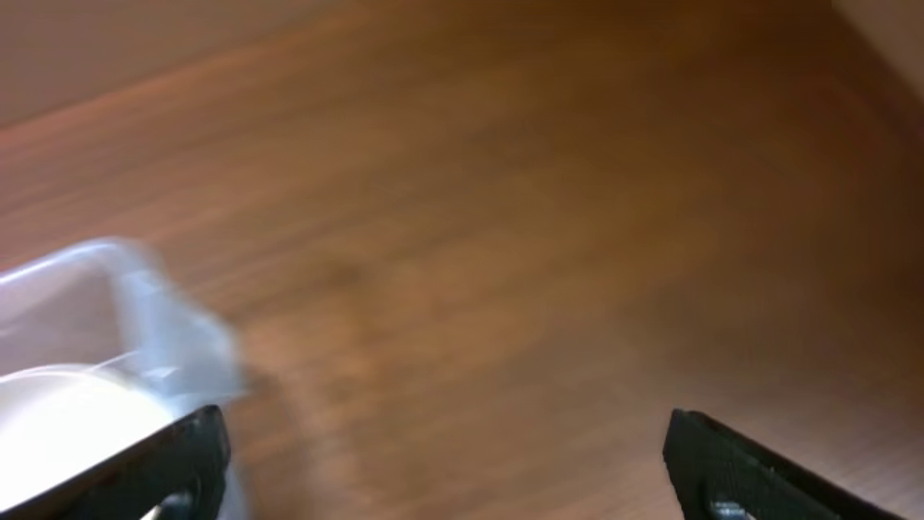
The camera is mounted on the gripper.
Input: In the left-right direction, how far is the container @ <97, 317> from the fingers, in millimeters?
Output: 242 millimeters to the left
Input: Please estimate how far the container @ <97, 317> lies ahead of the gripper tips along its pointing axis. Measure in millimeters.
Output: Approximately 192 millimeters
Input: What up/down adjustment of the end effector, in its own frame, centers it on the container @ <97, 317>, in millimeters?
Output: 93 millimeters down
